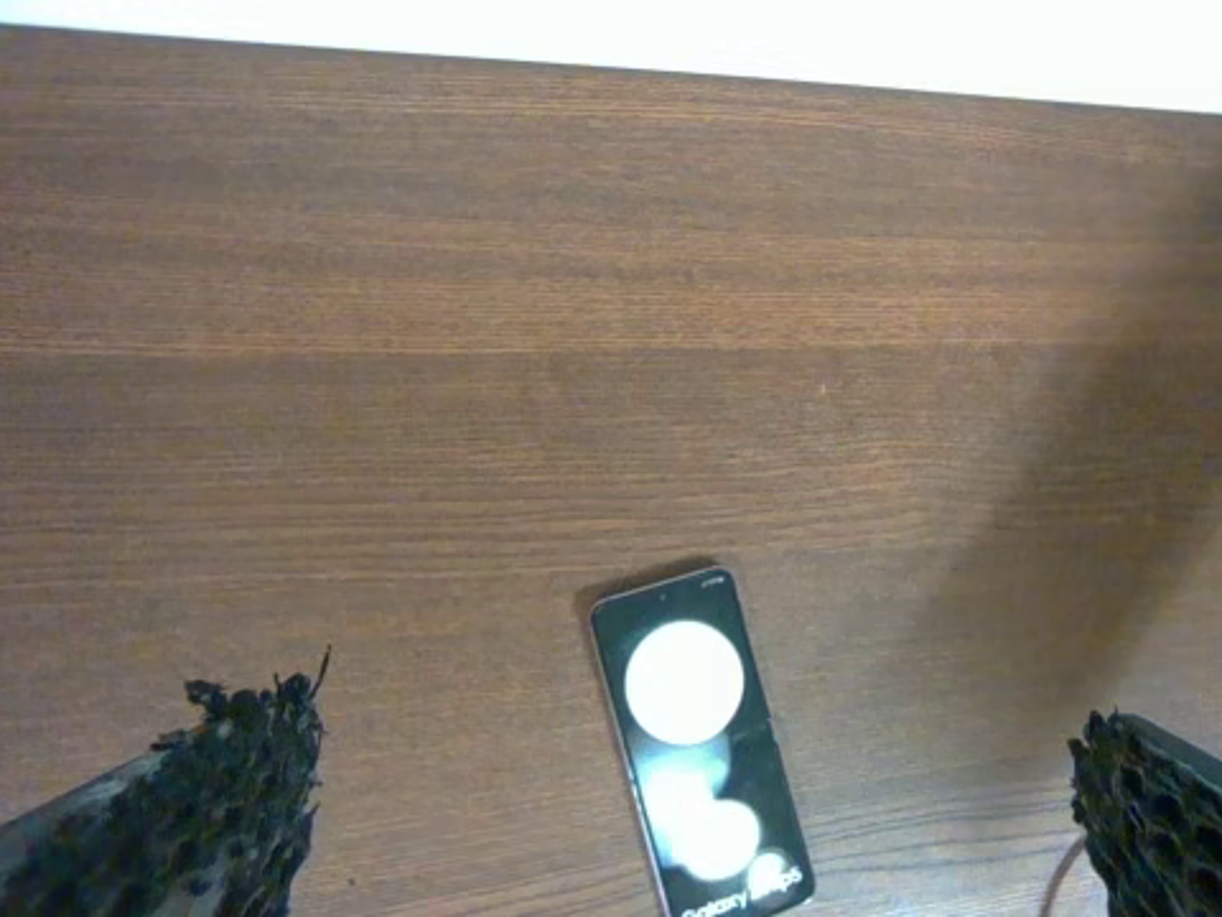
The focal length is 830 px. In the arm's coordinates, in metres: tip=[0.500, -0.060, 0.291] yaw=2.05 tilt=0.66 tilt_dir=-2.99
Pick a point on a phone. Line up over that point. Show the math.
Phone: at (693, 724)
Where the gripper would land: (553, 631)
Gap right in the image ~ 0.067 m
Gap up in the image ~ -0.043 m
Image right, in the arm's axes = (cos(yaw), sin(yaw)) = (cos(2.05), sin(2.05)) = (-0.461, 0.887)
Image up, in the arm's axes = (-sin(yaw), cos(yaw)) = (-0.887, -0.461)
Move = gap right * image right + gap up * image up = 0.067 * (-0.461, 0.887) + (-0.043) * (-0.887, -0.461) = (0.007, 0.079) m
Target = tip + move = (0.500, -0.060) + (0.007, 0.079) = (0.507, 0.019) m
Distance to move = sqrt(0.007**2 + 0.079**2) = 0.079 m
Lined up to begin with (within 0.02 m)? 0.079 >= 0.02, so no
